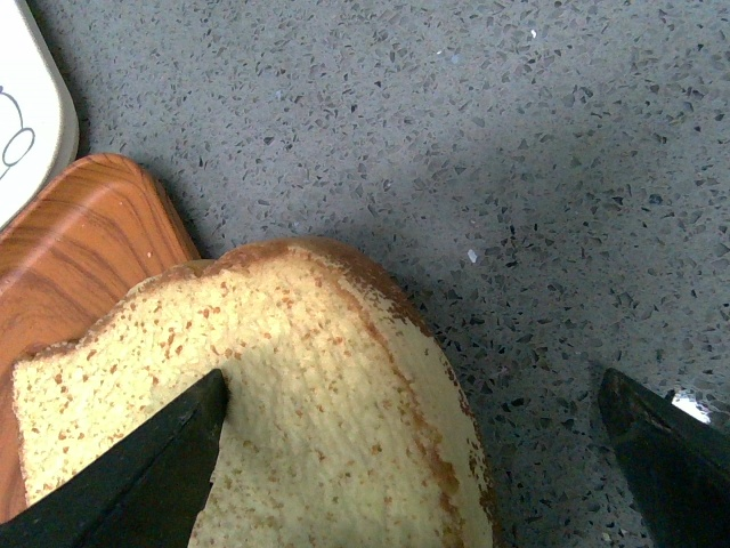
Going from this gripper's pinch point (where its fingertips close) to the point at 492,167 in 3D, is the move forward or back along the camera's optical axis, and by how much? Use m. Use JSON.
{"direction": "forward", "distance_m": 0.021}

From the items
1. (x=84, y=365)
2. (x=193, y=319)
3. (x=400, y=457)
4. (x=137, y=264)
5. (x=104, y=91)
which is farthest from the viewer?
(x=104, y=91)

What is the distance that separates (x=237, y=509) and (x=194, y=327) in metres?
0.041

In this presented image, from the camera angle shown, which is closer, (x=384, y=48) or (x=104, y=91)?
(x=384, y=48)

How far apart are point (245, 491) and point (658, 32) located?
0.145 metres

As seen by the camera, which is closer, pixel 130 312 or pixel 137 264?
pixel 130 312

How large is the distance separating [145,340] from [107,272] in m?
0.065

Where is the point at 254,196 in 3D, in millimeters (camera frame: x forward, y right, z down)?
(148, -36, -27)

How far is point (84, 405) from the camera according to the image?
125mm

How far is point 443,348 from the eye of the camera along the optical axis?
0.118 meters

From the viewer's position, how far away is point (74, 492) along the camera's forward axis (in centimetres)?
6.4

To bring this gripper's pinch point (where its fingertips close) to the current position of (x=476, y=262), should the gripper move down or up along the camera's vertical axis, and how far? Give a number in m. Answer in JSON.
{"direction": "up", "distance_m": 0.027}

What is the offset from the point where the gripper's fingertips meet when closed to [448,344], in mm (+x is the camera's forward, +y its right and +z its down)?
(18, 14, -6)

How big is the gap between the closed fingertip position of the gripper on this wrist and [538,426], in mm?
37

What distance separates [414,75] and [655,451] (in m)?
0.111

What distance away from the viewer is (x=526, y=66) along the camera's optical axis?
0.122 metres

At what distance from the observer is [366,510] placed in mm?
82

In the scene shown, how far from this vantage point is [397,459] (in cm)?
8.0

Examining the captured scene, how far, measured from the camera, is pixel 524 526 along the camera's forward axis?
0.106 meters

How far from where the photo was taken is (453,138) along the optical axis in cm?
12.6

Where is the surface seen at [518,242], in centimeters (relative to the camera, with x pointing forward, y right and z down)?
(11.6, 3.9, -0.9)

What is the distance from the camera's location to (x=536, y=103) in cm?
11.9

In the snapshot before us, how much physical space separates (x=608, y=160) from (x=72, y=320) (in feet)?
0.598

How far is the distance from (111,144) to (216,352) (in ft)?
0.397

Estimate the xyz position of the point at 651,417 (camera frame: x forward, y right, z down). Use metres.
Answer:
(0.086, 0.055, 0.026)

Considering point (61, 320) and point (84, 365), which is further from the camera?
point (61, 320)

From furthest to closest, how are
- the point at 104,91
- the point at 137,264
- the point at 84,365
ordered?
the point at 104,91 > the point at 137,264 > the point at 84,365
